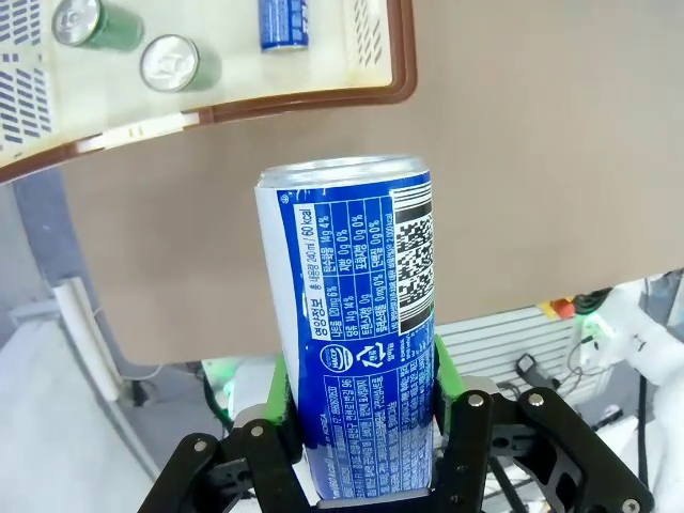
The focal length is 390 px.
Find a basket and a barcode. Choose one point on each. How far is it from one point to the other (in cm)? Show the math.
Basket: pixel (72, 102), depth ≈ 36.4 cm
Barcode: pixel (412, 202), depth ≈ 10.0 cm
Offset in the image plane ≈ 39.3 cm
Depth offset = 36.4 - 10.0 = 26.4 cm
Straight-line distance = √(offset in the image plane² + depth offset²) = √(39.3² + 26.4²) = 47.3 cm
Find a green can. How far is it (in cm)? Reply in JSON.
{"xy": [174, 64], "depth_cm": 26.4}
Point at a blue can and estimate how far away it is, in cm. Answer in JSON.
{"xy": [283, 18], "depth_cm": 33.7}
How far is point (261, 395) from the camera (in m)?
0.66
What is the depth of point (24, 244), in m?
1.31
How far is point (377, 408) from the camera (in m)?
0.11
